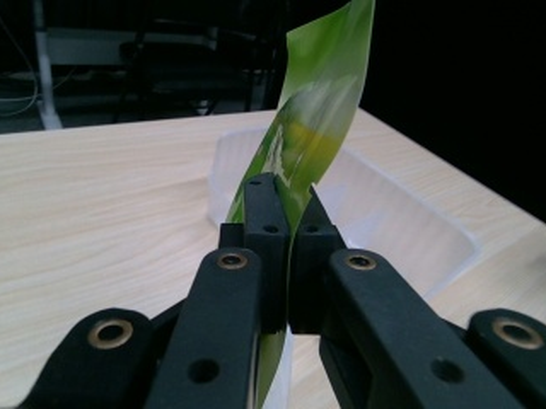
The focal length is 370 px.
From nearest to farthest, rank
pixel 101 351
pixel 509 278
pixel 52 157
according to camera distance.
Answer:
pixel 101 351 < pixel 52 157 < pixel 509 278

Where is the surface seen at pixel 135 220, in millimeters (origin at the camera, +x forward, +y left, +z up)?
(374, 142, -17)

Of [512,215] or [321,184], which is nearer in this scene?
[321,184]

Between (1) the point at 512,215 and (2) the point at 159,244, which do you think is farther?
(1) the point at 512,215

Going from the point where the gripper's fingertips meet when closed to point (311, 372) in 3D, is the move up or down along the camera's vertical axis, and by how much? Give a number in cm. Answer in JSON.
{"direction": "down", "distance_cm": 12.5}

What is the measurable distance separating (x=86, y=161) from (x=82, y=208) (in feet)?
0.289

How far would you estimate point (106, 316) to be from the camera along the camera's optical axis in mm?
60

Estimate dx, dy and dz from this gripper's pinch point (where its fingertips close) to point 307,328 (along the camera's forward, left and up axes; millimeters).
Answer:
(-25, -6, -22)

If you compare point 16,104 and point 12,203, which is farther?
point 16,104

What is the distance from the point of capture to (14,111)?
1.633 m

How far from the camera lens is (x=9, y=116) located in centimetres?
159.1

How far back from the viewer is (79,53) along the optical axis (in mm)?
1561

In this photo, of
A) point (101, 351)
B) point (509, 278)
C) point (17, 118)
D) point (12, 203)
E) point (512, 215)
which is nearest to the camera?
point (101, 351)

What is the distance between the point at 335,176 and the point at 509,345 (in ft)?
1.234

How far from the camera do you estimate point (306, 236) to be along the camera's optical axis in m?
0.083

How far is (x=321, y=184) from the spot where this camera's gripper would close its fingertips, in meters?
0.338

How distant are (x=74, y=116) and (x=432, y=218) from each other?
1800mm

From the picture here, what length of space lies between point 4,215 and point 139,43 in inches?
38.33

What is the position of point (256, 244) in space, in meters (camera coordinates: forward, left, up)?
(0.083, 0.004, -0.009)

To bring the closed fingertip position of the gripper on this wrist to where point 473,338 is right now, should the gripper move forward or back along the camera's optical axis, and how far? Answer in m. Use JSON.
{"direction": "back", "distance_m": 0.053}

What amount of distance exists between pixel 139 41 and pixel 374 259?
126.2 centimetres

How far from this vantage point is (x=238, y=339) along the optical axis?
2.15 inches

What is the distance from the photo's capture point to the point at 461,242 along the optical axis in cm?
34.2

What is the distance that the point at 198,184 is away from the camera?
0.450 metres

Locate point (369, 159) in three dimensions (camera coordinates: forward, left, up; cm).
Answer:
(62.6, -15.9, 7.5)

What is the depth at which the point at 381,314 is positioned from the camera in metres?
0.061

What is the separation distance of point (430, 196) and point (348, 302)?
55.8cm
